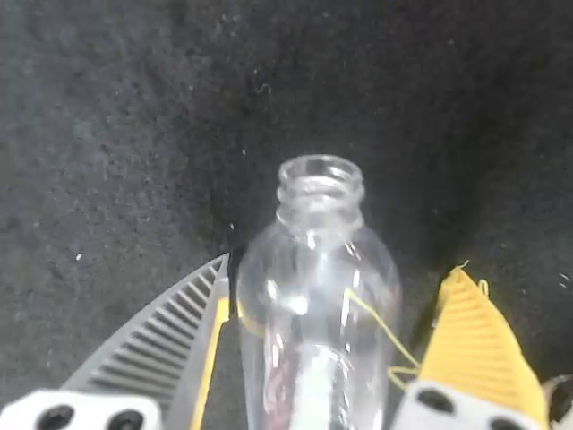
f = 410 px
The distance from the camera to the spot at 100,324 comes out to 13.4 cm.
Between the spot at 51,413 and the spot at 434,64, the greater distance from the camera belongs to the spot at 434,64.
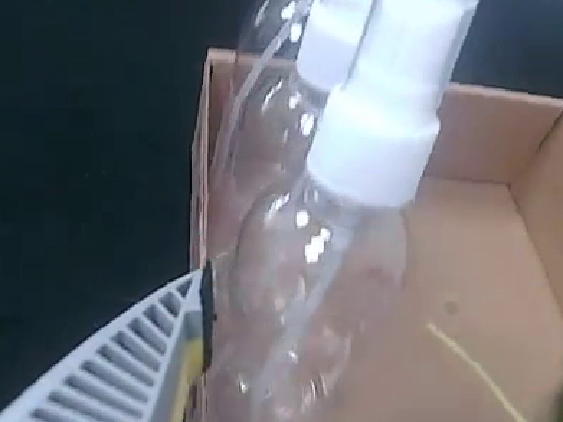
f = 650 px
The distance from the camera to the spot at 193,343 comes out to 11.4 cm.
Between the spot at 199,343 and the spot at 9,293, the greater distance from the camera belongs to the spot at 9,293.
